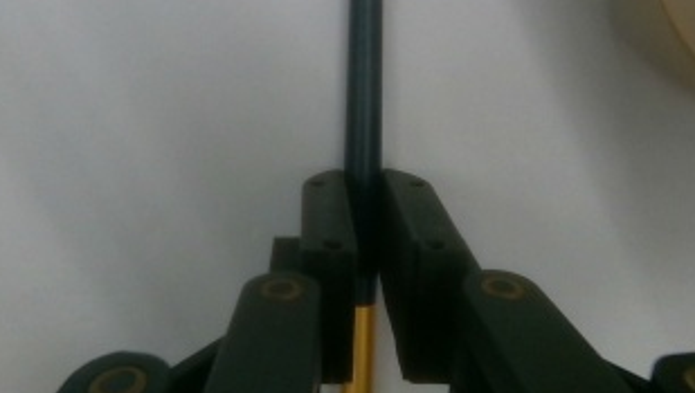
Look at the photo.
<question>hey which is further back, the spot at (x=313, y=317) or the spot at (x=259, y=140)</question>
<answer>spot at (x=259, y=140)</answer>
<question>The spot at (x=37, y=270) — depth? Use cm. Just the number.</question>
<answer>10.9</answer>
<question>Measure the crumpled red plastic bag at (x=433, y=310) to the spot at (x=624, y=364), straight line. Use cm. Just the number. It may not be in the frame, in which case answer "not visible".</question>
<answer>not visible</answer>
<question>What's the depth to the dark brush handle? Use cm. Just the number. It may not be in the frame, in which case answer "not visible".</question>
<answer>9.9</answer>
